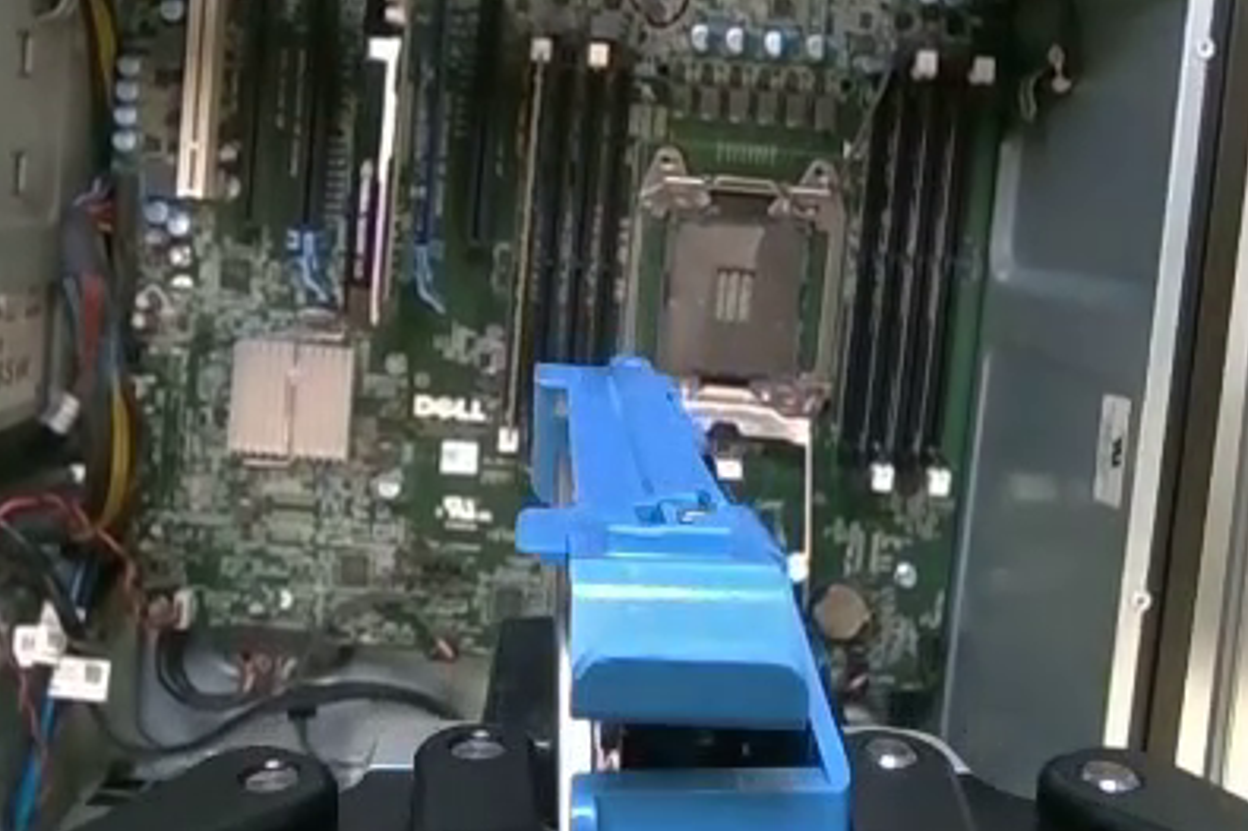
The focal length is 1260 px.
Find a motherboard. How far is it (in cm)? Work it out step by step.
Position in the image: (453, 134)
Opposite edges: (136, 228), (978, 279)
Size in pixels = √((978 - 136)² + (279 - 228)²) = 844 px
Actual size ≈ 31.0 cm
Depth = focal length · actual size / size in pixels = 1260 · 31.0 / 844 = 46.3 cm
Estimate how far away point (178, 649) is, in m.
0.479
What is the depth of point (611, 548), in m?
0.132
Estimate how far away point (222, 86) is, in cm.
45.3
